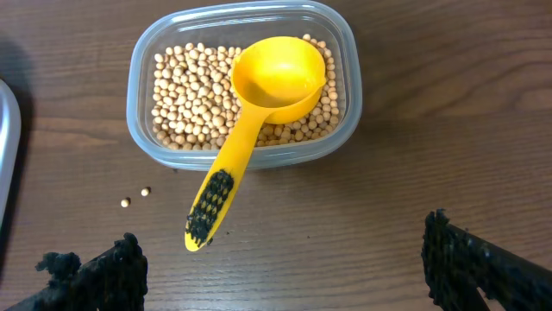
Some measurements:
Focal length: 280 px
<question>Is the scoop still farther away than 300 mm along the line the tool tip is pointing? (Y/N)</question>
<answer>N</answer>
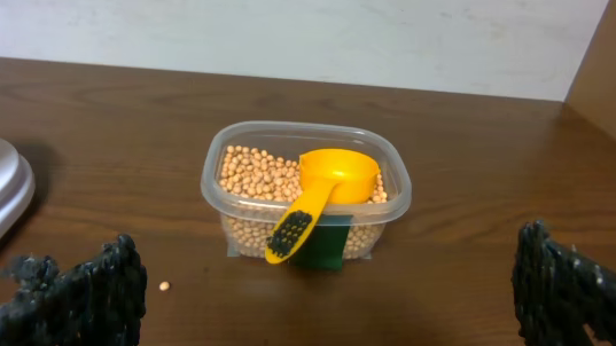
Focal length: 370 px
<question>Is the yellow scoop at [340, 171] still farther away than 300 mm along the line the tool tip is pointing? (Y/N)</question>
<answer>N</answer>
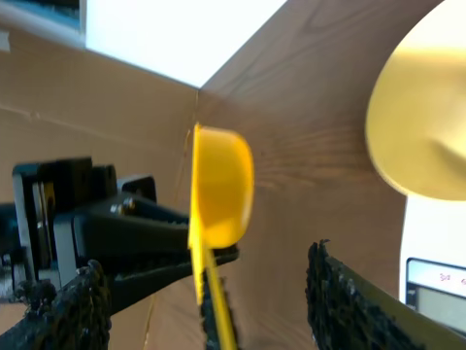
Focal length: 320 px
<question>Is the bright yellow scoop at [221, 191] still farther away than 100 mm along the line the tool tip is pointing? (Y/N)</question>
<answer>N</answer>
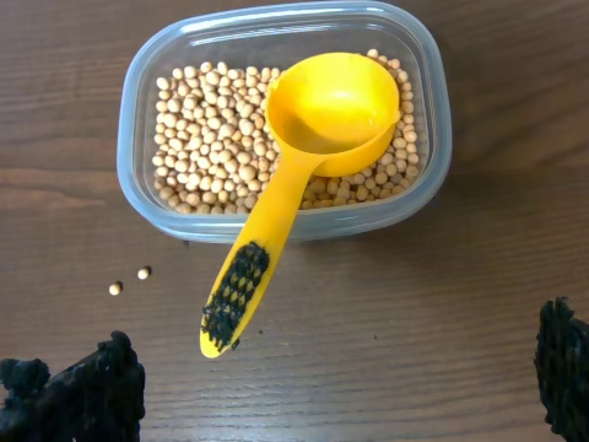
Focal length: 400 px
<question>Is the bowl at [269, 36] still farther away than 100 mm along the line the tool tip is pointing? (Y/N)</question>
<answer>Y</answer>
